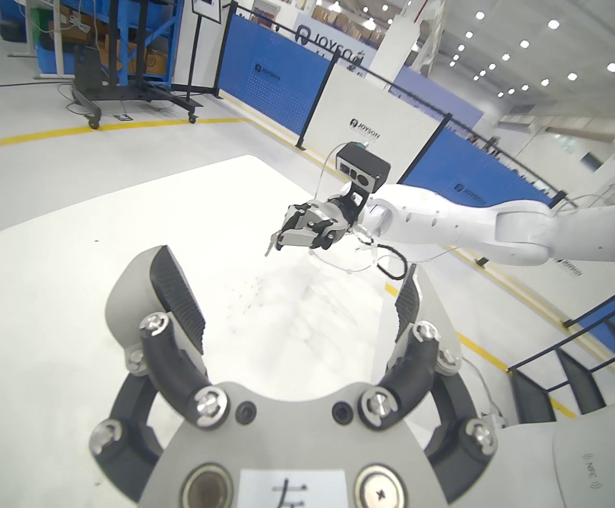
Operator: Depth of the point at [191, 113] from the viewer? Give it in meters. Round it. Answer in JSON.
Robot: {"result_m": 2.37}
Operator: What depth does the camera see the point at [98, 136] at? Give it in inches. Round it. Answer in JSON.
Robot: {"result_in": 63}
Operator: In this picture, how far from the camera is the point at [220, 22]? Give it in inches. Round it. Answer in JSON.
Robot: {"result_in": 93}
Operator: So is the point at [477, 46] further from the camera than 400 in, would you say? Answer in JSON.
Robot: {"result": false}
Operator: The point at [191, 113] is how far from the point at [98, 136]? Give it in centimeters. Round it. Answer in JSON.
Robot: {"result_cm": 105}
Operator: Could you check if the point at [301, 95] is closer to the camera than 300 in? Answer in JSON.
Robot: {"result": true}
